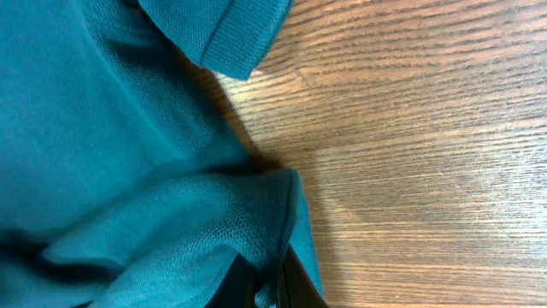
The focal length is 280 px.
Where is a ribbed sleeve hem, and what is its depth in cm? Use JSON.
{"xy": [244, 37], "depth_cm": 10.5}
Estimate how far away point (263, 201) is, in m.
0.099
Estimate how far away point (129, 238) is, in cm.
17.1
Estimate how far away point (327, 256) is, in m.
0.151
